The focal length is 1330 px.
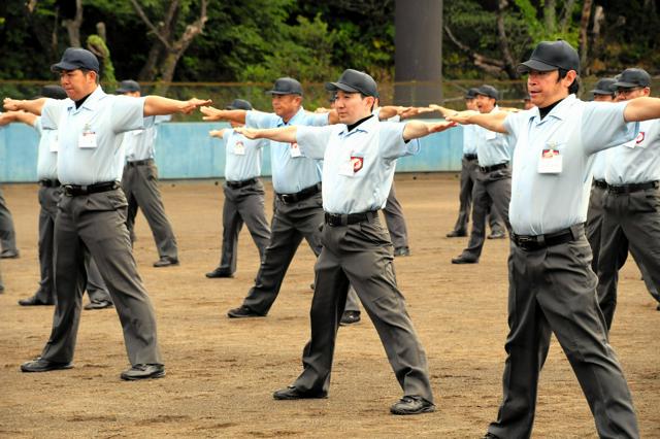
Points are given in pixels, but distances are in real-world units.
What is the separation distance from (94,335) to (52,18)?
97.8ft

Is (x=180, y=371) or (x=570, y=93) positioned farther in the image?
(x=180, y=371)

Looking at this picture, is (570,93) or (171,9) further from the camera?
(171,9)

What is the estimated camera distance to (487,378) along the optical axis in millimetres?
9414

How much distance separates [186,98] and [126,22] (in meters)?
9.49

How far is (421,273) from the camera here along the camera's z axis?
15.9 meters

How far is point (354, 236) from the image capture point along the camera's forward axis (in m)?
8.49

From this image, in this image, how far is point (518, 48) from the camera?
43.4 m

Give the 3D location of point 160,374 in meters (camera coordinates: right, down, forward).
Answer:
(-1.22, 1.12, 9.60)

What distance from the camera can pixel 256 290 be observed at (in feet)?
40.8

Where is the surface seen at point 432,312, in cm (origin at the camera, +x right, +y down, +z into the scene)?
(98, 89, 1272)

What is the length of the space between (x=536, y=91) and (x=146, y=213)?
1026 cm

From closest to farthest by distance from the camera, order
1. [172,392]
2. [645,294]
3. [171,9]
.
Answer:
1. [172,392]
2. [645,294]
3. [171,9]

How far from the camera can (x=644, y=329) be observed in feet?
38.1

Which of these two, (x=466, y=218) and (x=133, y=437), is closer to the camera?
(x=133, y=437)

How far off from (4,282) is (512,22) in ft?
100

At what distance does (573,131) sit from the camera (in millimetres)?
6988

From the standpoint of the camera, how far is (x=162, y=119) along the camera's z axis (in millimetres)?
17609

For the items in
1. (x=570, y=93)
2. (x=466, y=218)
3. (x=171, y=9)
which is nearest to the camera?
(x=570, y=93)

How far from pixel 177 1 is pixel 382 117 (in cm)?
2841

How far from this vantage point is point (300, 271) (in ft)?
53.3

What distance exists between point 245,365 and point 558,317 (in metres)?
3.67

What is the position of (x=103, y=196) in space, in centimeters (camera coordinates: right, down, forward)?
(-163, -17, 962)
